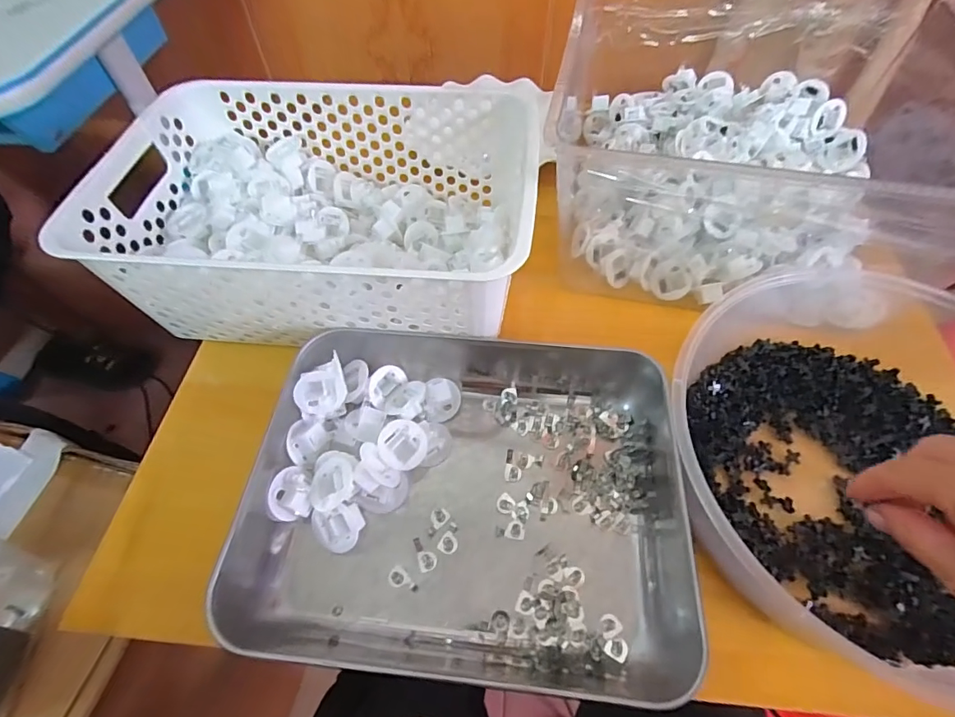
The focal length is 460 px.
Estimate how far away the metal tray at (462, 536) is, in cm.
30.1
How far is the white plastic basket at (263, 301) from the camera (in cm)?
37.3
